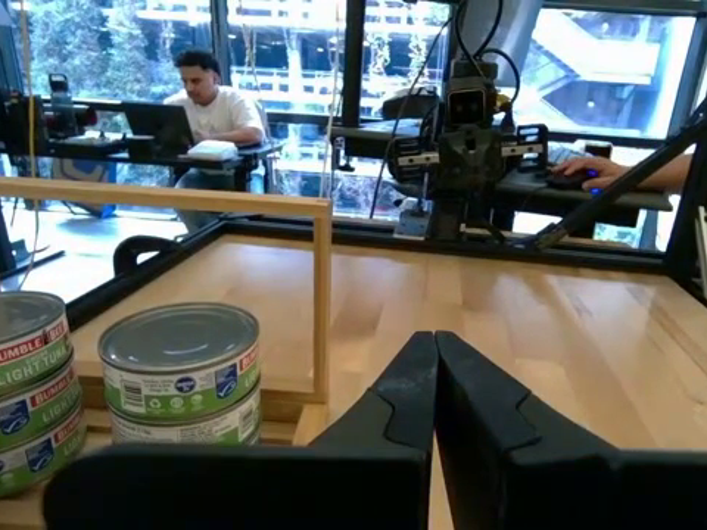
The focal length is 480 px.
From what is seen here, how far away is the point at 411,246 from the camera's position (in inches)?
26.91

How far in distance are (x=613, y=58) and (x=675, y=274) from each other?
2.187 meters

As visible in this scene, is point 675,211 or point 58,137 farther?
point 58,137

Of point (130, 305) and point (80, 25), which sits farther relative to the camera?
point (80, 25)

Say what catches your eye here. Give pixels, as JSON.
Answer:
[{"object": "desk", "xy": [242, 156]}]

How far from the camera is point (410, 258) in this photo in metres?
0.652

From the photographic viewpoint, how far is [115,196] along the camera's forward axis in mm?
294

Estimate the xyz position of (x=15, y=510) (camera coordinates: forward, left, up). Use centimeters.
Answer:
(26.2, 17.7, -12.9)

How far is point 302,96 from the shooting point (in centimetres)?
262.7

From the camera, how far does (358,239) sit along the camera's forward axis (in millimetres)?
694

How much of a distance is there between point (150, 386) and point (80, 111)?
7.407 feet

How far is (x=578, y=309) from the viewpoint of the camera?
0.523 metres

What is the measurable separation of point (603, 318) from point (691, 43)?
2.577 m

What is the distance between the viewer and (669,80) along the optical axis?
2.346 meters

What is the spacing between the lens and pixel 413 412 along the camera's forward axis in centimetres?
6.6

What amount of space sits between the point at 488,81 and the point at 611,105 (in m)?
2.309

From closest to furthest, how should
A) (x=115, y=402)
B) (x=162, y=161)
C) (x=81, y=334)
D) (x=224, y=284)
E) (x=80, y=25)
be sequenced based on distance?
(x=115, y=402), (x=81, y=334), (x=224, y=284), (x=162, y=161), (x=80, y=25)

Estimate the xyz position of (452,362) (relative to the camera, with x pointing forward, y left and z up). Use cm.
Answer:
(8.7, -1.8, -1.8)
